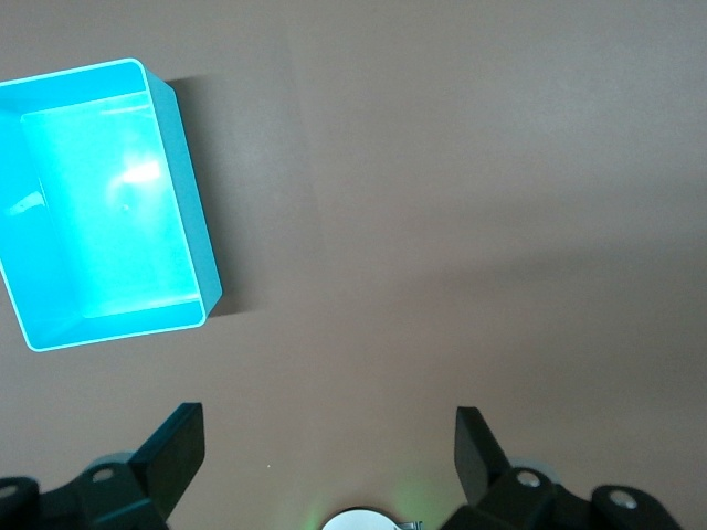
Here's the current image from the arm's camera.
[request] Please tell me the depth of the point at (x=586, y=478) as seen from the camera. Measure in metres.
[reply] Depth: 0.701 m.
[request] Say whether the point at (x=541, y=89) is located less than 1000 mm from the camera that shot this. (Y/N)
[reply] Y
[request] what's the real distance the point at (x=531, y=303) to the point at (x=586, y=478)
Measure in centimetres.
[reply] ~32.6 cm
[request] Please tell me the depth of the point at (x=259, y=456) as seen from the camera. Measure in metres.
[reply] It's 0.700 m away.
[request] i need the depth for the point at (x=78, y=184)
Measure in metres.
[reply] It's roughly 0.603 m from the lens.
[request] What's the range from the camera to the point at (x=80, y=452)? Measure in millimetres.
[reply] 701 mm, roughly.
